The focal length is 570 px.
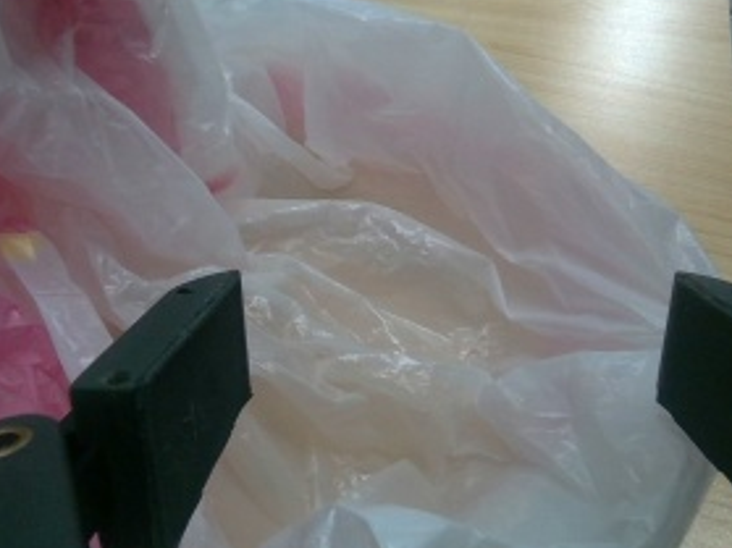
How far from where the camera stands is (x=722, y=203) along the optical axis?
0.214m

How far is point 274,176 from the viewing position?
0.202 m

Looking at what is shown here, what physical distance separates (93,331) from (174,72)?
0.219 ft

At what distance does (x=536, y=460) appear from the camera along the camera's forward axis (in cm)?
12.4

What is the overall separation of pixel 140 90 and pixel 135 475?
101 mm

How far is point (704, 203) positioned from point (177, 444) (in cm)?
21.7

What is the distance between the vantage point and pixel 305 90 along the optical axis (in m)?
0.186

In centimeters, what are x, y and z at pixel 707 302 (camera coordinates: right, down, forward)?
(5.0, 0.4, 8.1)

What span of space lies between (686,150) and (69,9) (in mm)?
227

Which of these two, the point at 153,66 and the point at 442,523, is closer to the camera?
the point at 442,523

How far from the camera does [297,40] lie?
17.3 centimetres

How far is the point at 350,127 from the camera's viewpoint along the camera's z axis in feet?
0.613

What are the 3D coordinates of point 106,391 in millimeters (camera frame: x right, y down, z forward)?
(-28, 13, 64)

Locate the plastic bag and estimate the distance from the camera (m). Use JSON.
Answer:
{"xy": [426, 300], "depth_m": 0.172}

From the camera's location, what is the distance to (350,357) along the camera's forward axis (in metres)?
0.137

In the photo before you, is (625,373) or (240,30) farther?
(240,30)

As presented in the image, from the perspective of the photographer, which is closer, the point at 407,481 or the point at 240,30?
the point at 407,481

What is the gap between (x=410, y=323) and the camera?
0.560 feet
